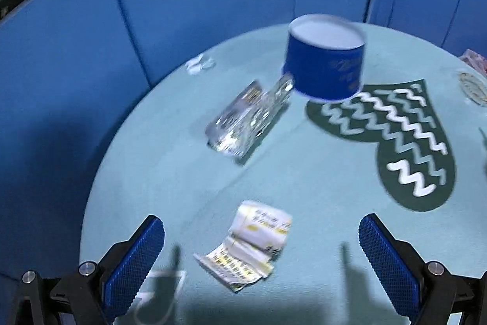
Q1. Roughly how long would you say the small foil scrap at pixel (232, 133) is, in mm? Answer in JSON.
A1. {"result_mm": 81}

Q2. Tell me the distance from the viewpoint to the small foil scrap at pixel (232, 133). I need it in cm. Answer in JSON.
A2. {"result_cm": 15.3}

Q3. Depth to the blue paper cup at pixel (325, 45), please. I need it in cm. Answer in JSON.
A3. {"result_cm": 17.3}

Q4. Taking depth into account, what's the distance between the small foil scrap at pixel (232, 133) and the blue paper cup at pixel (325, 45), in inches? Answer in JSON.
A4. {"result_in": 4.0}

